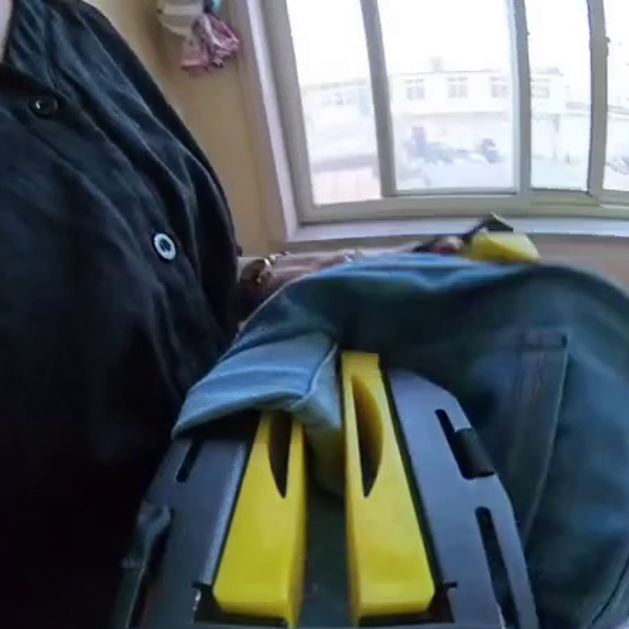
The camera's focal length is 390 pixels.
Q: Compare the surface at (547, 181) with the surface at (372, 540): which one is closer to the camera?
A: The surface at (372, 540).
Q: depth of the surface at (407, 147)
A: The camera is 122.4 cm from the surface at (407, 147).
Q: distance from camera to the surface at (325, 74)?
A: About 114.9 cm.
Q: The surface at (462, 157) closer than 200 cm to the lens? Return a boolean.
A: True
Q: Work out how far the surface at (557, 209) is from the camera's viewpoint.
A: Around 112.3 cm.
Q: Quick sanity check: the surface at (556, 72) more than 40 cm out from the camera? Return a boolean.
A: True
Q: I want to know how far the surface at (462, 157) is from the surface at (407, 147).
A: It comes to 18.4 cm.
